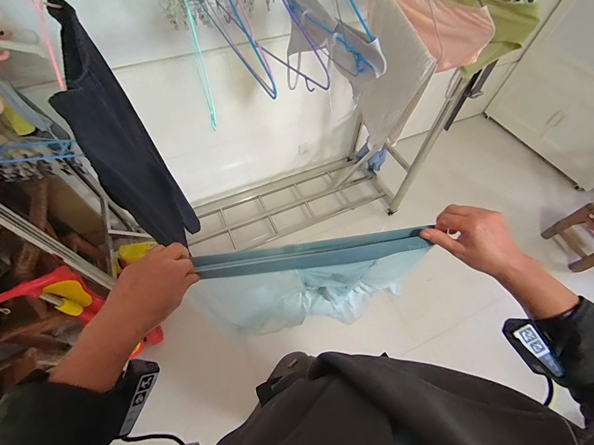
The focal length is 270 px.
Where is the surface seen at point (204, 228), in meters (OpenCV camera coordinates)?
(-0.532, 0.034, 1.562)

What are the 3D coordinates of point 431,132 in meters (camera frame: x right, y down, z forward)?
(0.635, -0.428, 1.287)

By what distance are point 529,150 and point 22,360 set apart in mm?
3241

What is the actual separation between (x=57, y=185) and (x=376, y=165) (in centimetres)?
172.6

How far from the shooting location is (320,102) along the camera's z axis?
5.280 ft

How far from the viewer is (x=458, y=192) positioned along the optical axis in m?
1.792

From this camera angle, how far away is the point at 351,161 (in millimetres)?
1925

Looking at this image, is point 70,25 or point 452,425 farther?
point 70,25

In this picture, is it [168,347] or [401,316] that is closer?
[168,347]

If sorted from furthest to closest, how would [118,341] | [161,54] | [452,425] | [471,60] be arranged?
[161,54] > [471,60] > [118,341] > [452,425]

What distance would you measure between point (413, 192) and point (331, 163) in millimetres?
565

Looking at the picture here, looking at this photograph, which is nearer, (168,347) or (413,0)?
(413,0)

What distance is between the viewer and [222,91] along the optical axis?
1367 millimetres

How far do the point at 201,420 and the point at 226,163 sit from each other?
4.347 ft

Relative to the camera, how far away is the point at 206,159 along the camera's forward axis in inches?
60.47

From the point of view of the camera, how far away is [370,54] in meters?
0.576

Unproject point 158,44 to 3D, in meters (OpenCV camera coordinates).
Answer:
(-0.525, -0.676, 1.035)

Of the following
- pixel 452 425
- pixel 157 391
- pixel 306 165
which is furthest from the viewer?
pixel 306 165

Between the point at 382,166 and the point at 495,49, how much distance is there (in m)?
0.969

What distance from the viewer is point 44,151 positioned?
995mm

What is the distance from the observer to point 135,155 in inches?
25.77

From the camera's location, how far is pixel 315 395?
0.887 feet

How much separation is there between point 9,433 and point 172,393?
1.265 meters
